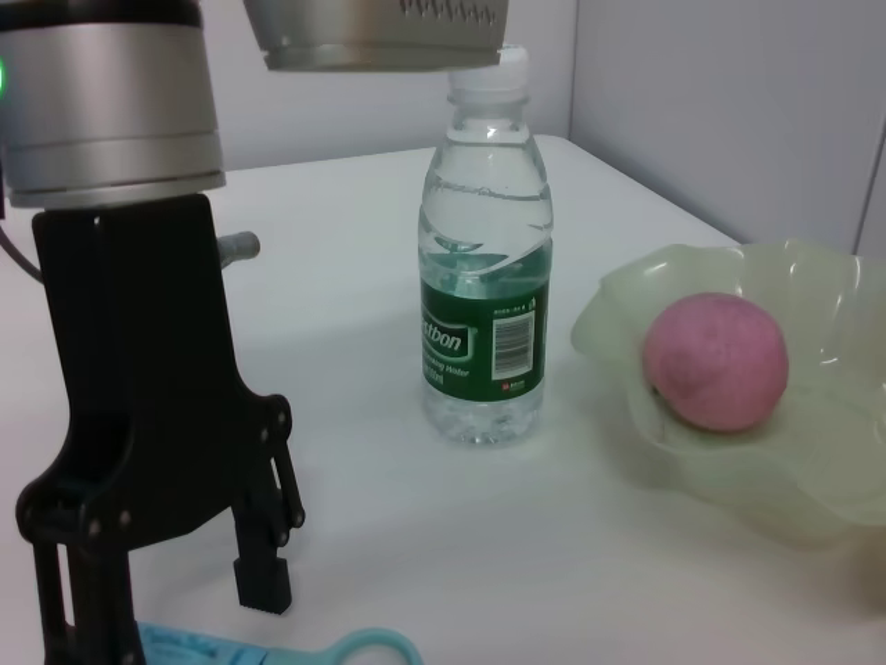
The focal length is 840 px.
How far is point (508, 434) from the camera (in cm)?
39.6
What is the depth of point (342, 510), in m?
0.360
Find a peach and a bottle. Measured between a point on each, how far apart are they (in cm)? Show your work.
Peach: pixel (716, 358), depth ≈ 37.8 cm
Bottle: pixel (485, 326), depth ≈ 36.1 cm
Difference in the image plane ≈ 10.5 cm
Depth difference = 37.8 - 36.1 = 1.7 cm
Straight-line distance = √(difference in the image plane² + depth difference²) = √(10.5² + 1.7²) = 10.6 cm
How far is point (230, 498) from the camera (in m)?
0.256
